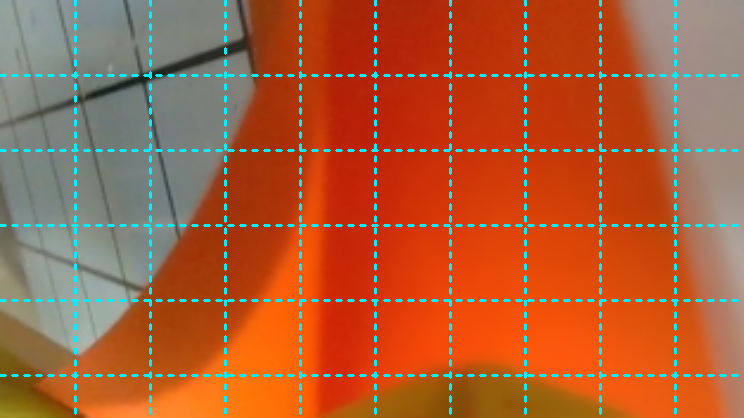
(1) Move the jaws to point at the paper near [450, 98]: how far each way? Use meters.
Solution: Shift 0.002 metres left and 0.016 metres up.
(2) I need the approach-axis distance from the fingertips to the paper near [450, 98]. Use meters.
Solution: It's 0.065 metres.
